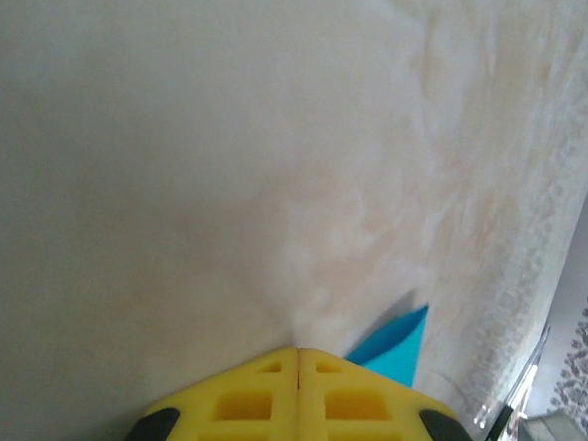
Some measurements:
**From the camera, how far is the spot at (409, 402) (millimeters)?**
That's 65 mm.

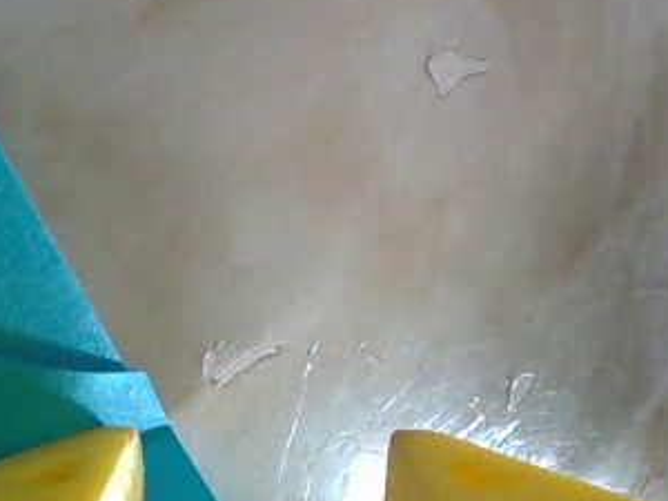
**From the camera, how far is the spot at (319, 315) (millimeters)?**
That's 119 mm.

